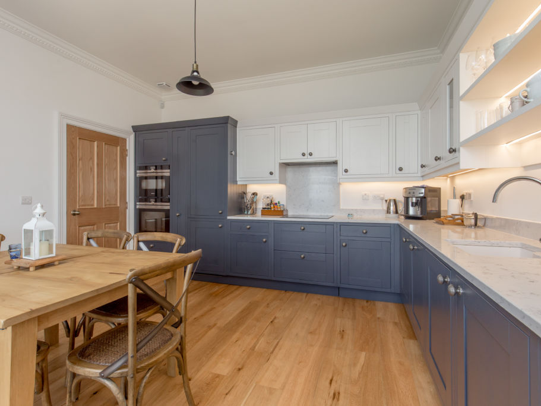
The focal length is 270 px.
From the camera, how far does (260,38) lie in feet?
10.4

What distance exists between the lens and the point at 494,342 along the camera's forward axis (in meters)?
0.83

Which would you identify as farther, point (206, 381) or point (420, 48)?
point (420, 48)

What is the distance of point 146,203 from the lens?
13.6 ft

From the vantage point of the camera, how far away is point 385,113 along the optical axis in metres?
3.26

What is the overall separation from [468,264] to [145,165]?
164 inches

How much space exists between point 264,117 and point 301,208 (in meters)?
1.48

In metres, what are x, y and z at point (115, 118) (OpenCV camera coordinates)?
(-2.20, -1.20, 3.95)

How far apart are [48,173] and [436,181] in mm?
4556

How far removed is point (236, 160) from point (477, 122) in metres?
2.79

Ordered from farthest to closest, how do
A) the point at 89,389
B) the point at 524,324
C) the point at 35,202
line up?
the point at 35,202 → the point at 89,389 → the point at 524,324

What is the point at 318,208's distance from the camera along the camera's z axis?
3.86 meters

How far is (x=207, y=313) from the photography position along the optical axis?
276 cm

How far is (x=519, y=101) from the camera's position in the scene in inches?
50.3

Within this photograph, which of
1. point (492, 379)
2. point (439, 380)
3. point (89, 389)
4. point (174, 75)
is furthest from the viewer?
point (174, 75)

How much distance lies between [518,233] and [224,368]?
7.15 feet

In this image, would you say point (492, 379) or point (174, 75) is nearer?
point (492, 379)

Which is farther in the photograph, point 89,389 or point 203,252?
point 203,252

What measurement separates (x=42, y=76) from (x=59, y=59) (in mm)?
343

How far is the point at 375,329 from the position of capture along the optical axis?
2.41m

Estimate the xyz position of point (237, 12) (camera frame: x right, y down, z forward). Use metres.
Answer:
(-0.32, -1.88, 2.72)

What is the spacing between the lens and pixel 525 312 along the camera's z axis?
635mm

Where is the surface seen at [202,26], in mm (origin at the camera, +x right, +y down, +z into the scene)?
(-723, -1890, 2952)
